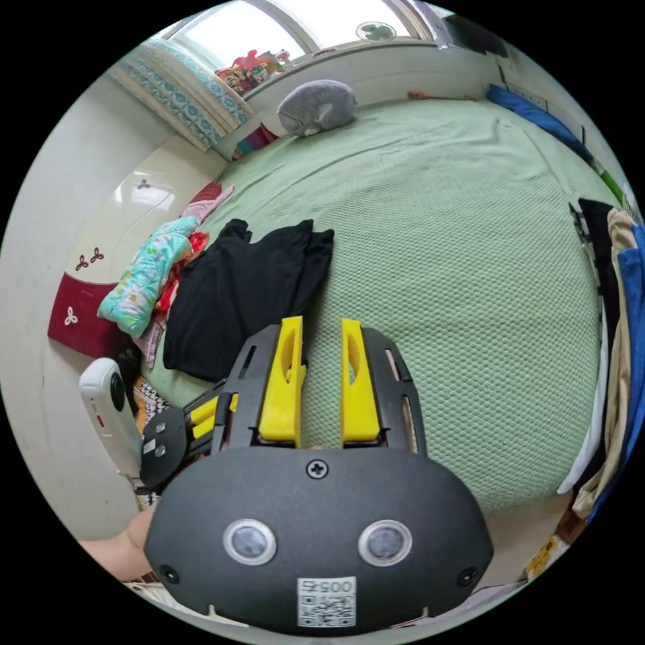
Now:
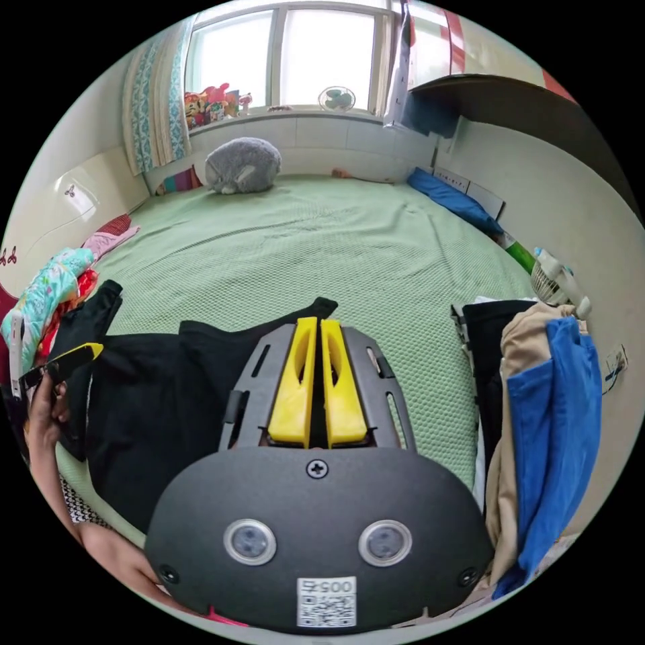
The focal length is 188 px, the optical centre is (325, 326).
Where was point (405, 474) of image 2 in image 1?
on the gripper
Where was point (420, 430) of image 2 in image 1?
hidden
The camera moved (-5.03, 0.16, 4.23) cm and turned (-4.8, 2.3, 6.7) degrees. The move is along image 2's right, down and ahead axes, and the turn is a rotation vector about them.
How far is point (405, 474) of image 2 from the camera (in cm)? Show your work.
In image 1: it moves with the camera, so can't triangulate
Depth ≈ 4.2 cm
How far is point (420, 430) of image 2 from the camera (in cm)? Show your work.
In image 1: hidden, so can't triangulate
Depth ≈ 18.2 cm
